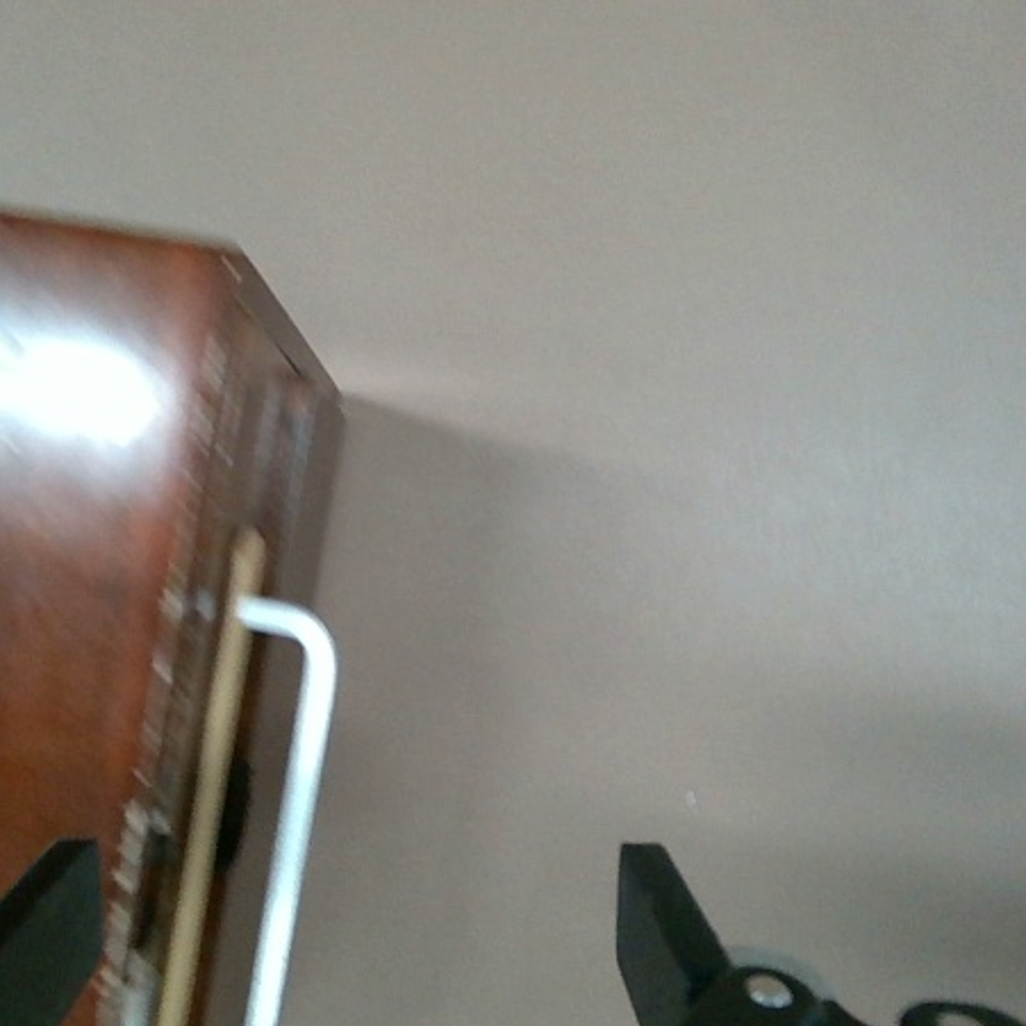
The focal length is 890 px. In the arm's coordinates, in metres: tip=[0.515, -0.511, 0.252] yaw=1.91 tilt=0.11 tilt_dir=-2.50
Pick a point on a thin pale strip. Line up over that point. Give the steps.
Thin pale strip: pixel (214, 754)
Spot straight below the gripper: (412, 695)
Error right in the image ≈ -0.053 m
Error up in the image ≈ 0.005 m (measured parallel to the ground, though from here the point appears below the landing spot)
Image right, in the arm's axes = (cos(yaw), sin(yaw)) = (cos(1.91), sin(1.91)) = (-0.333, 0.943)
Image up, in the arm's axes = (-sin(yaw), cos(yaw)) = (-0.943, -0.333)
Move = error right × image right + error up × image up = -0.053 × (-0.333, 0.943) + 0.005 × (-0.943, -0.333) = (0.013, -0.052) m
New position = tip + move = (0.515, -0.511) + (0.013, -0.052) = (0.528, -0.563) m
Length of the move = √(0.013² + (-0.052)²) = 0.054 m
Already lined up (within 0.02 m)? 0.054 ≥ 0.02, so no
